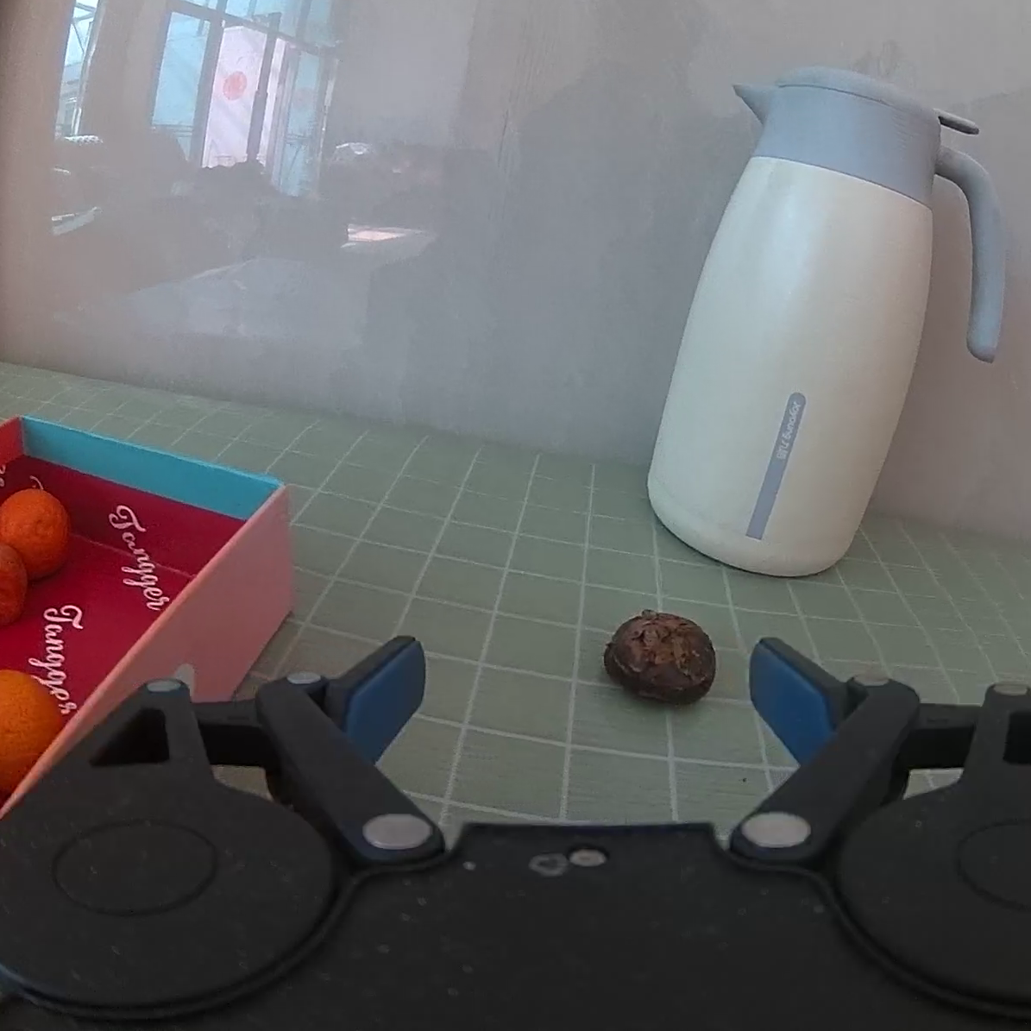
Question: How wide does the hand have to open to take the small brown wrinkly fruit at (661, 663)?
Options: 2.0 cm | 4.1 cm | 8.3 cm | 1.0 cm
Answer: 4.1 cm

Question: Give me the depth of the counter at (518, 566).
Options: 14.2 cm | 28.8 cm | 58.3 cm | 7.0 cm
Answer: 28.8 cm

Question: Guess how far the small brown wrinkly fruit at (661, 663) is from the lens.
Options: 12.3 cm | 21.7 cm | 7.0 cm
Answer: 21.7 cm

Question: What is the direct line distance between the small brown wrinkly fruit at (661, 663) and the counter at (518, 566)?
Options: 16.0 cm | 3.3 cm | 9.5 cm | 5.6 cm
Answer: 9.5 cm

